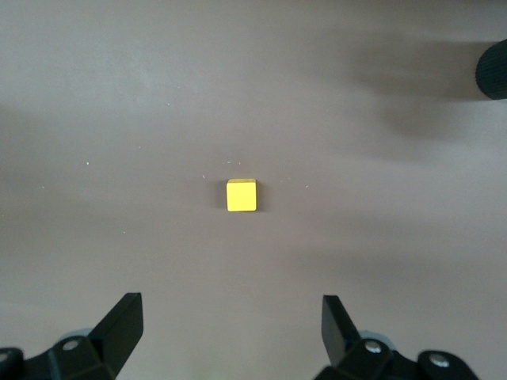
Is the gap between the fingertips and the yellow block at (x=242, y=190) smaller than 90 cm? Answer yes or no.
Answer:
yes
